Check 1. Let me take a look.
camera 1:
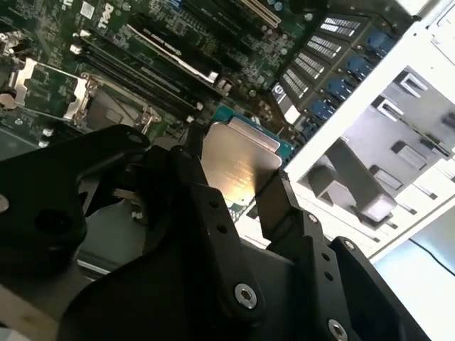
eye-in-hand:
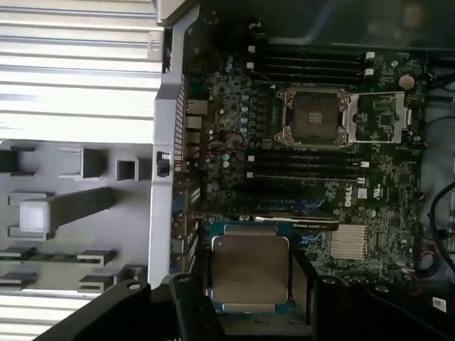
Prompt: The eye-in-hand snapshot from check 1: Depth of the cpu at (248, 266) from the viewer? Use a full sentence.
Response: The distance from the camera to the cpu at (248, 266) is 15.6 centimetres.

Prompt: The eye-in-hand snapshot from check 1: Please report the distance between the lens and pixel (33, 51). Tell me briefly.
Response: The range from the camera to pixel (33, 51) is 38.7 centimetres.

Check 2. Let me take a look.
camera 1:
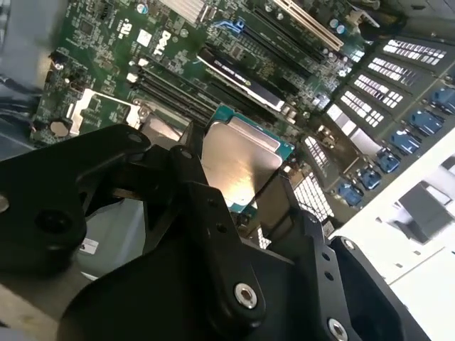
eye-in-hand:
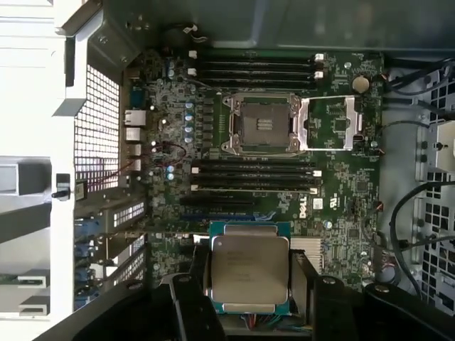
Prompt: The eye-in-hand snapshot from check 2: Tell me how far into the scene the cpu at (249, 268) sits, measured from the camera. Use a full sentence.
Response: The estimated depth of the cpu at (249, 268) from the camera is 15.6 centimetres.

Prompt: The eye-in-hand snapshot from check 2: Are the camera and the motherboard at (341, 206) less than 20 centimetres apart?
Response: nope

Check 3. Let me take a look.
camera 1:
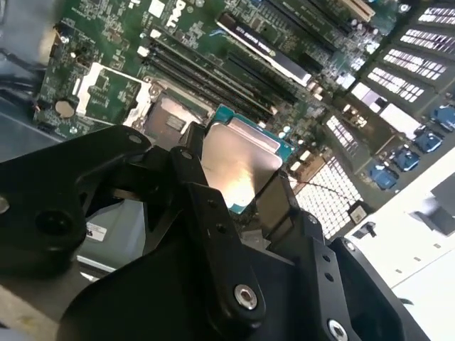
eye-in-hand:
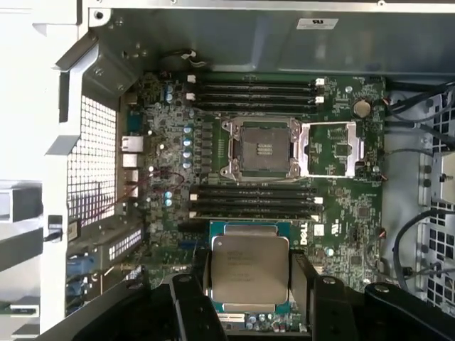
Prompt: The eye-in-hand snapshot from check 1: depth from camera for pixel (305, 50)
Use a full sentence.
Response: The distance between the camera and pixel (305, 50) comes out to 36.0 centimetres.

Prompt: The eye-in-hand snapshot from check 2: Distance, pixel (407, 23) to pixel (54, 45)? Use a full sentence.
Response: Pixel (54, 45) lies at a distance from pixel (407, 23) of about 41.6 centimetres.

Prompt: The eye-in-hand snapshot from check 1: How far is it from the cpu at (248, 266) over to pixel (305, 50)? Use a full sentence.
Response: As the crow flies, the cpu at (248, 266) to pixel (305, 50) is 30.6 centimetres.

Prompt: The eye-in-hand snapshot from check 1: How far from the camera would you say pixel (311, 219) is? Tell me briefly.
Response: Looking through the camera, pixel (311, 219) is about 29.8 centimetres away.

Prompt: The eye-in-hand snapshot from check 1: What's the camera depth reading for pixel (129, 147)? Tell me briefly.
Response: Pixel (129, 147) is at a depth of 38.4 centimetres.

